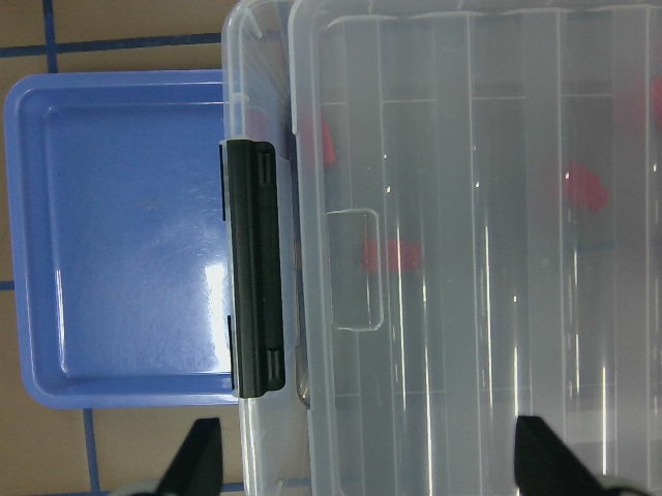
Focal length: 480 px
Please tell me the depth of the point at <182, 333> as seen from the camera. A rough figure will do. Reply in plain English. I'd estimate 51 centimeters.
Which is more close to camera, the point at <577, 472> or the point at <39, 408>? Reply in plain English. I'd say the point at <577, 472>.
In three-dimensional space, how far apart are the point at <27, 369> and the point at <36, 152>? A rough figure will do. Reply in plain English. Around 22 centimeters, point to point.
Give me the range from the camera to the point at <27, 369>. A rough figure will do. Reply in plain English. Estimated at 49 centimeters.
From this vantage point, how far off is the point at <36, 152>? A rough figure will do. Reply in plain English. Close to 49 centimeters.
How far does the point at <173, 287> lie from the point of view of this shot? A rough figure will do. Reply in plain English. Its depth is about 51 centimeters.
